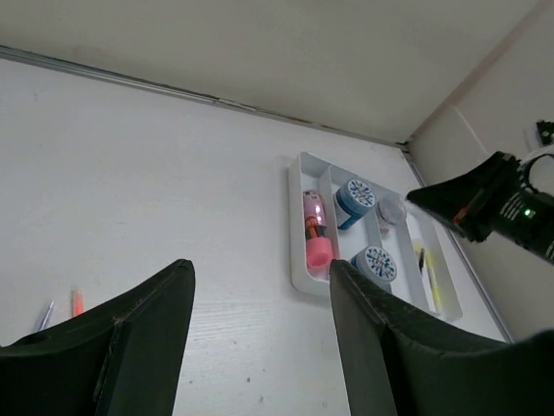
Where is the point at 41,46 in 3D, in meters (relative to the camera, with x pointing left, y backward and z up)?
(0.357, -0.587, 0.245)

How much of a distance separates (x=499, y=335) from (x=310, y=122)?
0.592 metres

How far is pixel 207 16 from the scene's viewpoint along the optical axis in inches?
24.52

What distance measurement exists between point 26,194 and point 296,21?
19.77 inches

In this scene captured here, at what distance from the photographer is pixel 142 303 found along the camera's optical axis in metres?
0.096

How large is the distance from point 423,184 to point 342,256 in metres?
0.420

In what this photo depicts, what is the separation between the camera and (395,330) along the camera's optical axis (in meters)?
0.077

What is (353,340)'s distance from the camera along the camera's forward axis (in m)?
0.103

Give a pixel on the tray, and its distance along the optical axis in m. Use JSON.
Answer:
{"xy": [295, 238], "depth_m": 0.598}

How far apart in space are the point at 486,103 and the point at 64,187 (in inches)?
34.84

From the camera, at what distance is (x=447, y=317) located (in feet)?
2.235

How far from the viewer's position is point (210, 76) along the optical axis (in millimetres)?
715

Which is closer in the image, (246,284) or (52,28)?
(246,284)

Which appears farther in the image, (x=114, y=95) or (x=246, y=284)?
(x=114, y=95)

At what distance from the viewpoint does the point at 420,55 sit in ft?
2.681

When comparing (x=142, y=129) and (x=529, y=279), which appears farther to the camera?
(x=529, y=279)

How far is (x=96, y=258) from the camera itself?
0.441m

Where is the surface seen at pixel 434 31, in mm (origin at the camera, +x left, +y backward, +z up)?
(-316, -776, 351)
